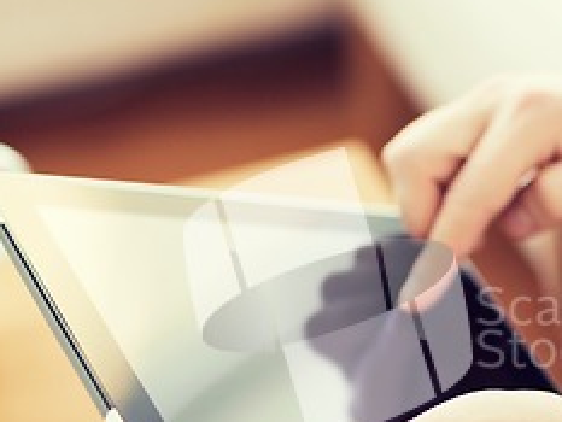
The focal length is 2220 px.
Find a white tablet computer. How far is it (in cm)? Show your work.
Pixel: (247, 319)
Edges: (20, 271), (546, 377)
Apparent size = √((546 - 20)² + (377 - 271)²) = 537 px
Real size ≈ 21.0 cm
Distance = focal length × real size / apparent size = 2220 × 21.0 / 537 = 86.8 cm
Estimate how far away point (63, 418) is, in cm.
93.7
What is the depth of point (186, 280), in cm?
88.0
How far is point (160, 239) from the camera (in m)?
0.886
